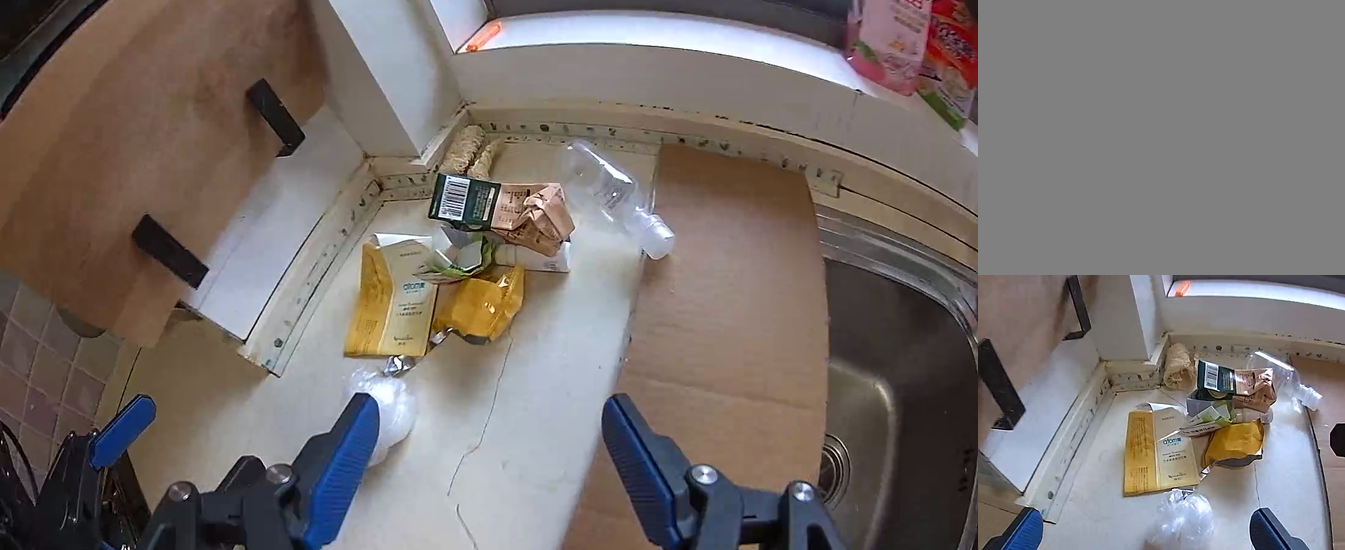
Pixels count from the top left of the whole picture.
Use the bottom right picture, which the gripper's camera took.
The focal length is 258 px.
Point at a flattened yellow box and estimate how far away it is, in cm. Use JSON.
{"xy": [1157, 453], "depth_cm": 32.2}
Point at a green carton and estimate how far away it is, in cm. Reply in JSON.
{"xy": [1213, 378], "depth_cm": 29.7}
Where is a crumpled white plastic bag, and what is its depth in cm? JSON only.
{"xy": [1182, 529], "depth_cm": 21.3}
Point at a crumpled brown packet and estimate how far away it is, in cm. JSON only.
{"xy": [1258, 390], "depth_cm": 29.2}
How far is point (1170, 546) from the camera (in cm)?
22.0
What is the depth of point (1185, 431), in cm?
30.7
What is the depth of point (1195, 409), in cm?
34.3
